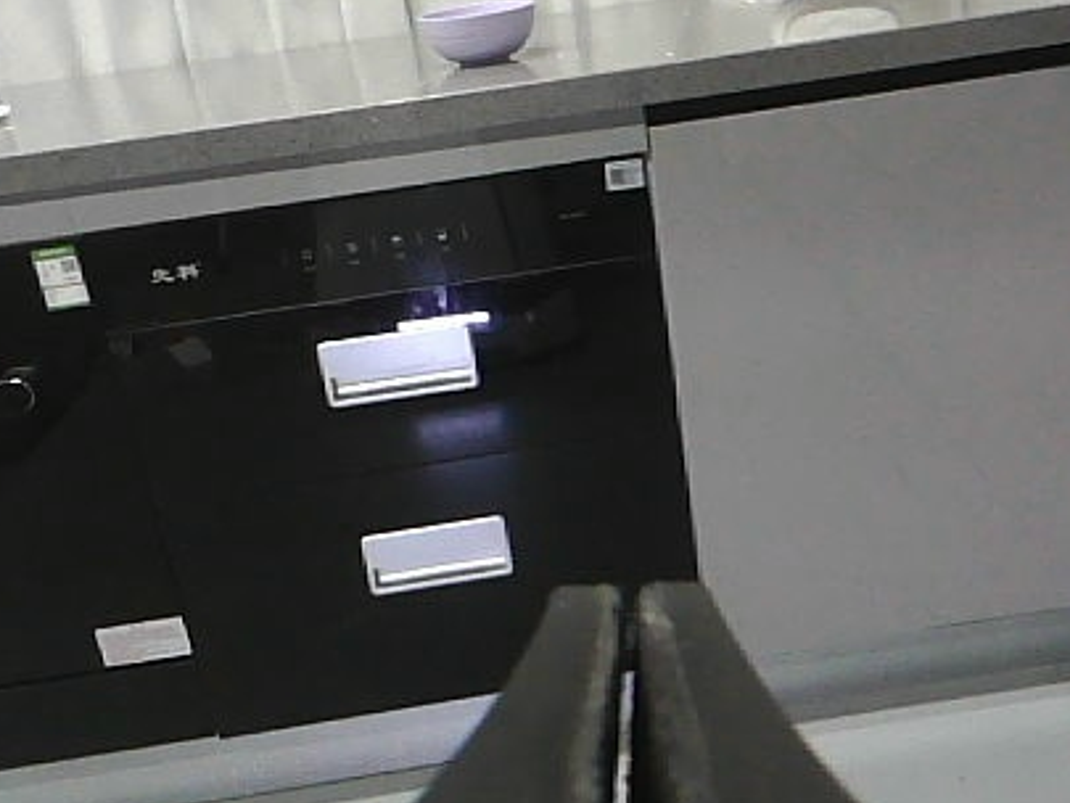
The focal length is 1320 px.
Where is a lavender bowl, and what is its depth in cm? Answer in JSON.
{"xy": [479, 33], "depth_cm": 143.0}
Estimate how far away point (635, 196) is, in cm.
137.6
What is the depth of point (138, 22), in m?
1.889
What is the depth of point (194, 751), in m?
1.590
